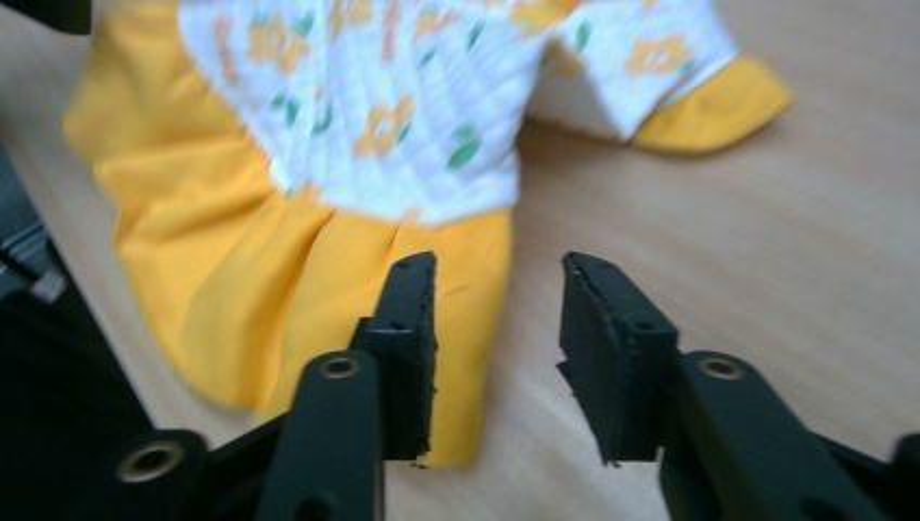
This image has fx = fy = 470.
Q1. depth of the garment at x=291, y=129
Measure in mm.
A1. 208 millimeters.

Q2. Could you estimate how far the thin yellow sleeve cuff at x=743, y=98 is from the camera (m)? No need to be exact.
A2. 0.20 meters.

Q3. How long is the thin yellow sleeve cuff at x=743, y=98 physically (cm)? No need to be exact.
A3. 6 centimeters.

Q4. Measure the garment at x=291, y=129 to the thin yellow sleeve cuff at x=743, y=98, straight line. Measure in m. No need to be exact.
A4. 0.19 meters.

